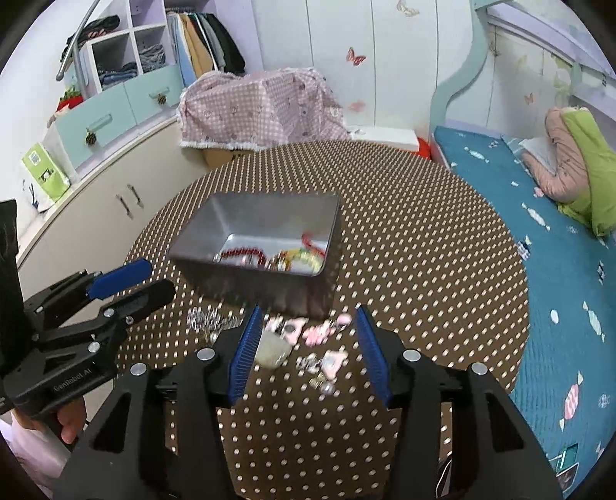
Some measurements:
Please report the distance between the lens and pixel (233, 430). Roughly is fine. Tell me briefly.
The picture puts pixel (233, 430) at a depth of 14 cm.
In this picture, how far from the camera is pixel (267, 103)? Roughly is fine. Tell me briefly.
The distance from the camera to pixel (267, 103) is 81 cm.
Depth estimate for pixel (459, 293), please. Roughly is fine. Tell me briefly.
Pixel (459, 293) lies at roughly 20 cm from the camera.
